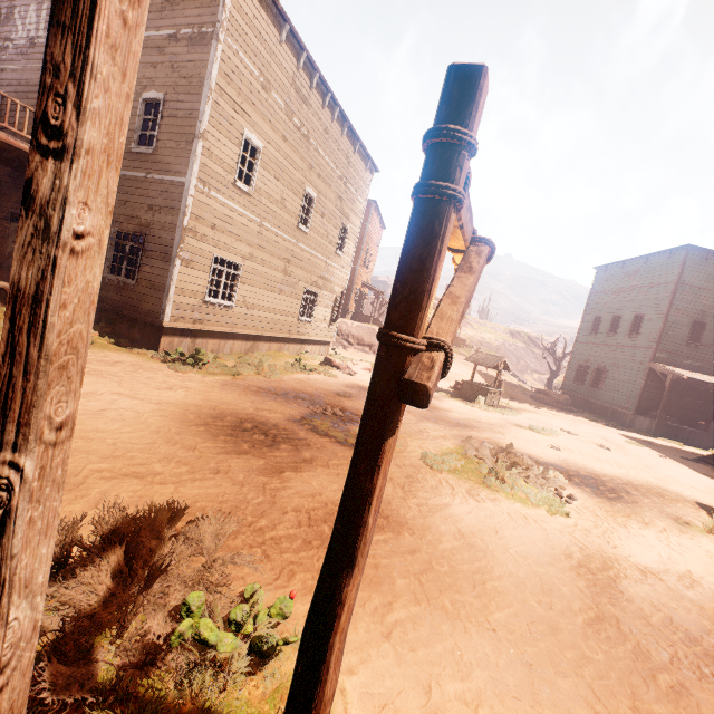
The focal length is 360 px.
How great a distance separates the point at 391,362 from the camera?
1554 mm

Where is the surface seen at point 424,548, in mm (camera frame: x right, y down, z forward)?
(763, 2163, 4035)

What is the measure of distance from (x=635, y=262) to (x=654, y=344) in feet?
22.0

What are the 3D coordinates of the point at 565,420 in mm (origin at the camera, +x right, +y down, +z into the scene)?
(10436, 3162, 17906)

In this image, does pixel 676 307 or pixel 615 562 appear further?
pixel 676 307

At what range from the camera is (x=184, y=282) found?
1060 centimetres

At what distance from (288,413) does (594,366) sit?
86.0 ft

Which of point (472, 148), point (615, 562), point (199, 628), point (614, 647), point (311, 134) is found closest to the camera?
point (472, 148)

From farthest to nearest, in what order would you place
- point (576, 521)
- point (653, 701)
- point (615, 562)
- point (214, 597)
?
point (576, 521) → point (615, 562) → point (653, 701) → point (214, 597)

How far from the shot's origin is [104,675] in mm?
2020

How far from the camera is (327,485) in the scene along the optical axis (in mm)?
4973

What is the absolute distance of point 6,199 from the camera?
12.9 meters

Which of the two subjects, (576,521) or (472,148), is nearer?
(472,148)

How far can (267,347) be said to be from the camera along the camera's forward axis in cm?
1555

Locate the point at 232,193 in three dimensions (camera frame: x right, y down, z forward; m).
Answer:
(-3.97, -5.22, 11.41)

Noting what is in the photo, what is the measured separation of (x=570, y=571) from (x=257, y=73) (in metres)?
14.4

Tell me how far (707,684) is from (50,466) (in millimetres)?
5060

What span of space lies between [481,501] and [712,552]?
3.80 metres

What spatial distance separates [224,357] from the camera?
12.4 meters

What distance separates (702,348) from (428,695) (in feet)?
90.1

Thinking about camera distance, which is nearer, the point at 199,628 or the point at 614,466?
the point at 199,628

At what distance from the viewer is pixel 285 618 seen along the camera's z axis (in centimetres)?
252

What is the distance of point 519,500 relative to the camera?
609 cm
